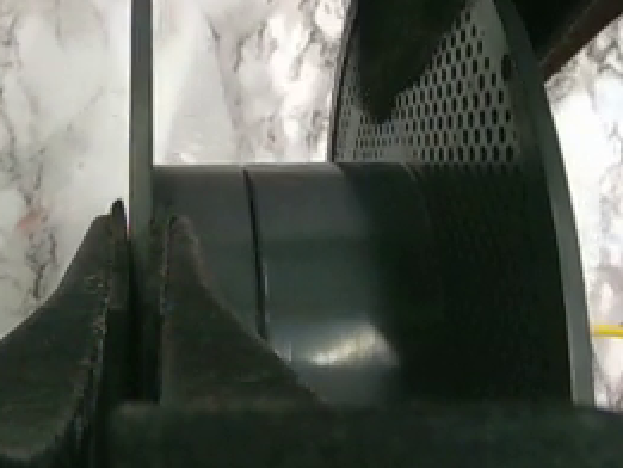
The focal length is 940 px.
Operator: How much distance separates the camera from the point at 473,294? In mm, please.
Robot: 176 mm
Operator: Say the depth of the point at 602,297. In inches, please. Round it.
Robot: 16 in
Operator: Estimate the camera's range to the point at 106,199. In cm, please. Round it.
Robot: 34 cm
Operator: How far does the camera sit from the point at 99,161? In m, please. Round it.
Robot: 0.35 m
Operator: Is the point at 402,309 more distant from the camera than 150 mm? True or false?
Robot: true
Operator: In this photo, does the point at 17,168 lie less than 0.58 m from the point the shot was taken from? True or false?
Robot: true
